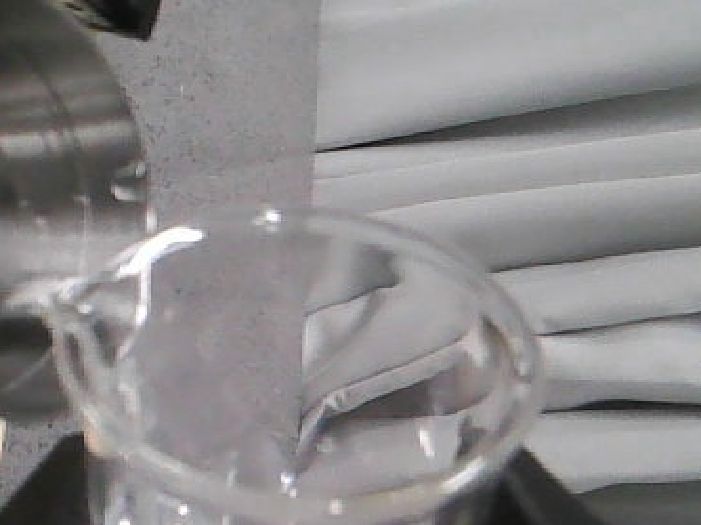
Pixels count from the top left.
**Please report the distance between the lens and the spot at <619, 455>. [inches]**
20.6in.

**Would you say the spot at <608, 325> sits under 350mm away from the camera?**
Nope.

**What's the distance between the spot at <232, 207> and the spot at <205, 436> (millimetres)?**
390mm.

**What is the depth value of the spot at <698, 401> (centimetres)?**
52.6cm.

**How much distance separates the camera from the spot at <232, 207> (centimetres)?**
52.1cm.

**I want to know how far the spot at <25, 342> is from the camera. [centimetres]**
11.3cm.

